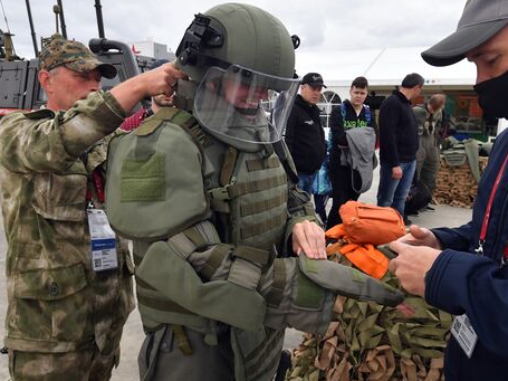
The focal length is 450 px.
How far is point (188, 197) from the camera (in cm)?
77.5
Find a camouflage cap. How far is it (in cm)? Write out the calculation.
Pixel: (73, 57)
Edge pixels: (41, 49), (115, 68)
Size in the image = √((115 - 41)² + (68 - 49)²) = 76 px
Real size ≈ 19.7 cm
Distance = focal length × real size / size in the image = 450 × 19.7 / 76 = 116.6 cm
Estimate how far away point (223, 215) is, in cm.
89.0
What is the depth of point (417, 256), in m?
0.748
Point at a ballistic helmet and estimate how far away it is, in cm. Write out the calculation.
Pixel: (240, 74)
Edge pixels: (223, 5), (256, 148)
Size in the image = √((256 - 223)² + (148 - 5)²) = 147 px
Real size ≈ 28.8 cm
Distance = focal length × real size / size in the image = 450 × 28.8 / 147 = 88.2 cm
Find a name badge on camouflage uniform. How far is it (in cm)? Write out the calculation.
Pixel: (102, 241)
Edge pixels: (96, 209), (106, 269)
Size in the image = √((106 - 96)² + (269 - 209)²) = 61 px
Real size ≈ 15.0 cm
Distance = focal length × real size / size in the image = 450 × 15.0 / 61 = 110.7 cm
